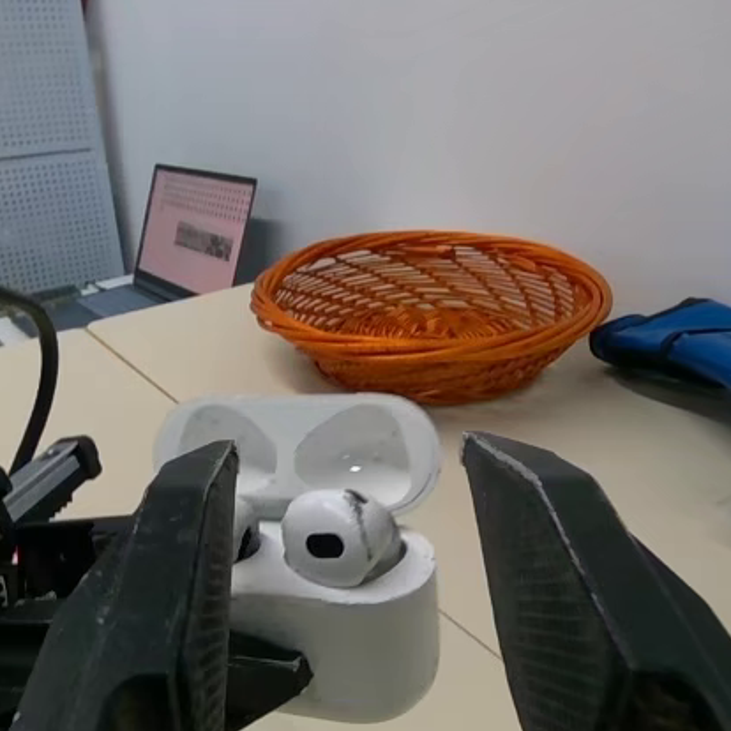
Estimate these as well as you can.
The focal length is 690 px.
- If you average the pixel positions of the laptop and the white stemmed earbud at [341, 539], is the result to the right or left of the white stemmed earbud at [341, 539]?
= left
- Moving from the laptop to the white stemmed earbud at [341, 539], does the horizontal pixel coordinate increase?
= yes
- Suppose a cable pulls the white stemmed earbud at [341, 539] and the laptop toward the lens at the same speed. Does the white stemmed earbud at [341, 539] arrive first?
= yes
